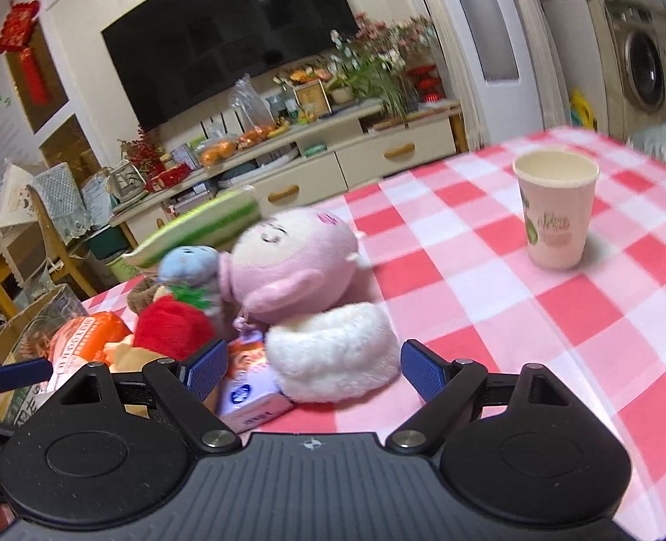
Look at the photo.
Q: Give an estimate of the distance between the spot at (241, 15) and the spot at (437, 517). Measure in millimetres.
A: 1650
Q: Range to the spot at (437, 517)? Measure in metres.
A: 0.039
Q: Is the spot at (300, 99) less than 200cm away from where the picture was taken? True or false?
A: True.
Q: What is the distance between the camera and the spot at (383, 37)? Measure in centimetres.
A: 117.0
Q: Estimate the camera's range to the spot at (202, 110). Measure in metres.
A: 1.367
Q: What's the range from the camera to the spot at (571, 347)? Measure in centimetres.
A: 17.8
